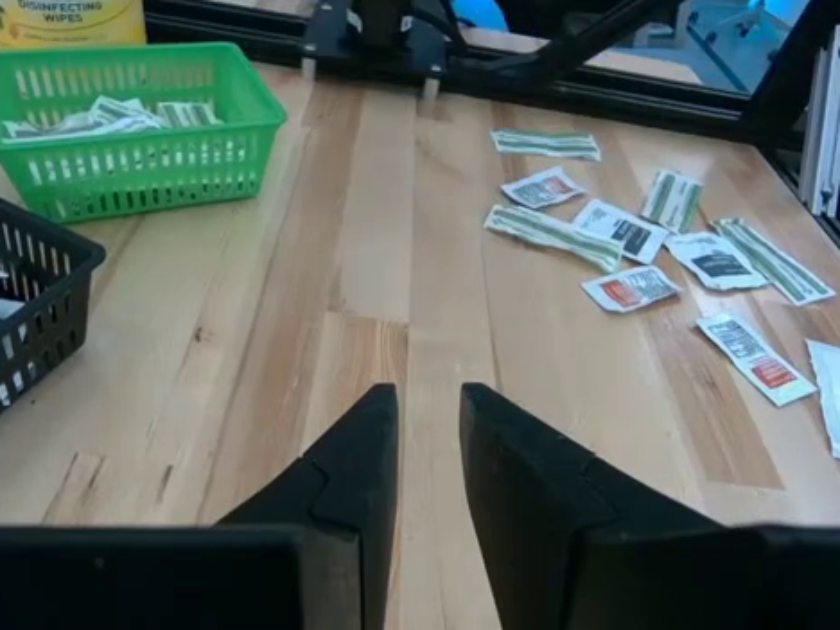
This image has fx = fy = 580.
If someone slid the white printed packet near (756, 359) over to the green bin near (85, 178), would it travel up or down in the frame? up
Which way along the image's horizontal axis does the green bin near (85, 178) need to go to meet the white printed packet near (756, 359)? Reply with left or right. right
